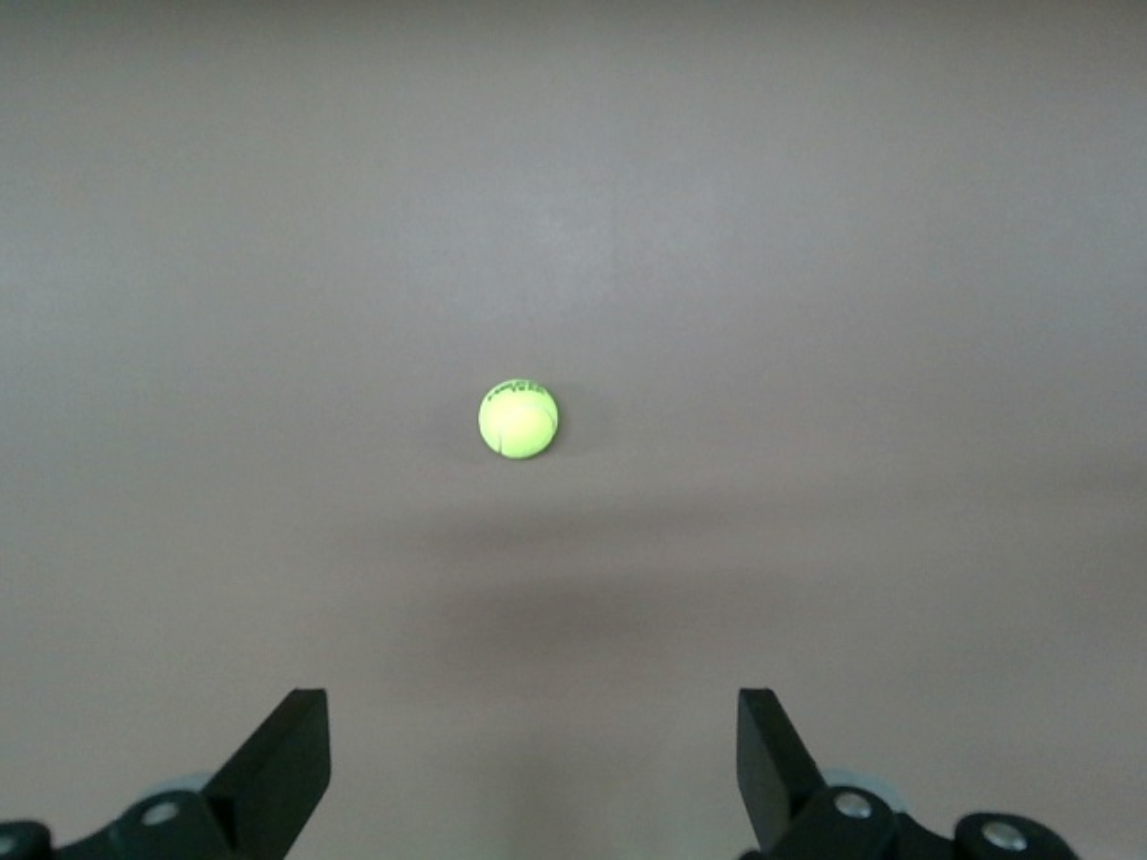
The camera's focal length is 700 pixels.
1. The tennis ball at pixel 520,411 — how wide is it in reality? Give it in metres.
Looks like 0.066 metres.
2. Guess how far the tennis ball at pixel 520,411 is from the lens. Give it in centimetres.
Its depth is about 56.9 centimetres.
